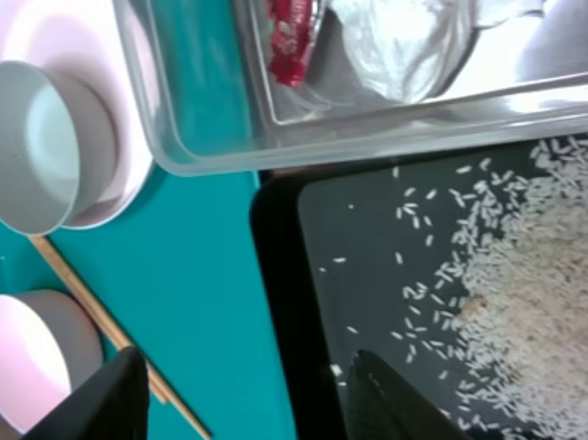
Camera frame question: should the TCP go up or down to point at the plate at pixel <50, 30>?
A: down
B: up
B
Want to know: the wooden chopstick at pixel <50, 254> or the teal tray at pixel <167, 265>, nearer the gripper tips?
A: the wooden chopstick
B: the teal tray
B
How much further along its pointing direction must the tool tip go to reach the level of the plate at pixel <50, 30>?
A: 0.317 meters
B: 0.549 meters
C: 0.183 meters
D: 0.106 meters
A
